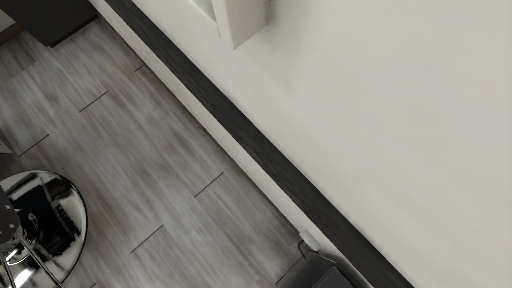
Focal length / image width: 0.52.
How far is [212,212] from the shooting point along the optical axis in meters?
1.25

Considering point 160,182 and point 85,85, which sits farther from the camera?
point 85,85

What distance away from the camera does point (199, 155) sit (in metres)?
1.34

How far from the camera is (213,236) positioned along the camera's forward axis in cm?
121.5

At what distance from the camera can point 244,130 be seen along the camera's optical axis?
18.17 inches

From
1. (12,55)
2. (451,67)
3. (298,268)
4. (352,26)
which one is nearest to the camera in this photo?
(451,67)

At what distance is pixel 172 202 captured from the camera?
127.1 centimetres

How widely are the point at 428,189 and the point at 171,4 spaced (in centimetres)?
35.1

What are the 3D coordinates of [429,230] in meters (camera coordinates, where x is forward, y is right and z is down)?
(0.220, 0.140, 0.070)

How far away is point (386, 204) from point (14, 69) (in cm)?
203.4

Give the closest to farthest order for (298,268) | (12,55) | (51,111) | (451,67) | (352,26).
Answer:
(451,67), (352,26), (298,268), (51,111), (12,55)

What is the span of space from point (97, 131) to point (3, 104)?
58.0 cm

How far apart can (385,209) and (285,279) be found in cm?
88.4

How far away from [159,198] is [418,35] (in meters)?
1.31

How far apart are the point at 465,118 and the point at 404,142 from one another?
4.7 centimetres

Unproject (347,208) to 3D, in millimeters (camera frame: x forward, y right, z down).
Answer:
(359, 120, 85)

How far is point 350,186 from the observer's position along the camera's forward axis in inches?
11.54

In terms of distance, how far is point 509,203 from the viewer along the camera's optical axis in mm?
134

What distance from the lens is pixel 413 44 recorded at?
0.379 ft

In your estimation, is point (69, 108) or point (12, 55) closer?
point (69, 108)

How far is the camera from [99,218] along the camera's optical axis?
1.26 meters

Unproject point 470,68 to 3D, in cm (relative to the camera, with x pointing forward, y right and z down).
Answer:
(10.4, 8.1, -2.9)

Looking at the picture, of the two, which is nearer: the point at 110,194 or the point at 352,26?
the point at 352,26
